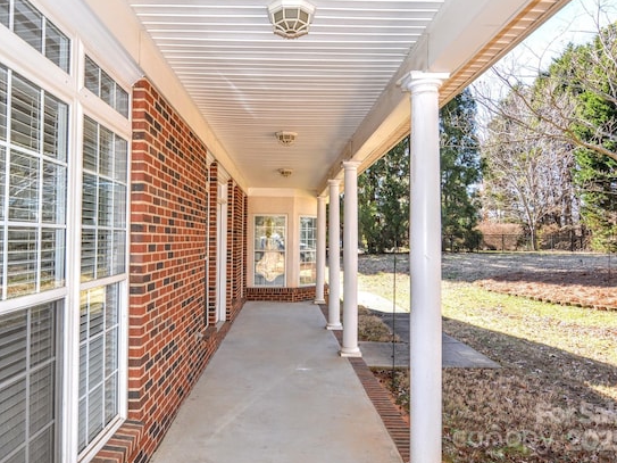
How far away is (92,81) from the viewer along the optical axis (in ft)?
7.04

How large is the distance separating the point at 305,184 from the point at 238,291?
3004 mm

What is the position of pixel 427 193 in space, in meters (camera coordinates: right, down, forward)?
(0.77, -0.24, 2.66)

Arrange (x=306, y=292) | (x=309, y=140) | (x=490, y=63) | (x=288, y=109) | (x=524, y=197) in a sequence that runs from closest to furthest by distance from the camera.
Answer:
(x=490, y=63), (x=288, y=109), (x=309, y=140), (x=306, y=292), (x=524, y=197)

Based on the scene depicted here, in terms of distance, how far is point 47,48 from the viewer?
170 cm

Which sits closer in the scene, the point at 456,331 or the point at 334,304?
the point at 334,304

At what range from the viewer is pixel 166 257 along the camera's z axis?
3.19m

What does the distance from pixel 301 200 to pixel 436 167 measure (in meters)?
7.98

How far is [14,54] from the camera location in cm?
144

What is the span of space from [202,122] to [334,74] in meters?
1.80

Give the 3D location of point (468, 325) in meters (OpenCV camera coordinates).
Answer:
(3.60, 2.12, 9.36)

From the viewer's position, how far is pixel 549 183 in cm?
1600

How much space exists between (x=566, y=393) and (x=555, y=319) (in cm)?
563

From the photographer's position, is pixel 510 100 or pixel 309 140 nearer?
pixel 309 140

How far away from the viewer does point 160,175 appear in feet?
9.87

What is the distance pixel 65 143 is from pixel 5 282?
0.73 metres

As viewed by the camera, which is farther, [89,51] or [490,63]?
[490,63]

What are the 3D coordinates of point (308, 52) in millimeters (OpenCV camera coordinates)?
(-3, -1239, 2813)

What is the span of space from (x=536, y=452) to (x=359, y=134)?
344 centimetres

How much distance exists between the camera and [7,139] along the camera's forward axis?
1.45 meters

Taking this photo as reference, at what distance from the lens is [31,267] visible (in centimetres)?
160

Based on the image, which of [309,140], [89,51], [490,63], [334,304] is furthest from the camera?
[334,304]

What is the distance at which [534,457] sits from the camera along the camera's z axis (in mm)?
3361
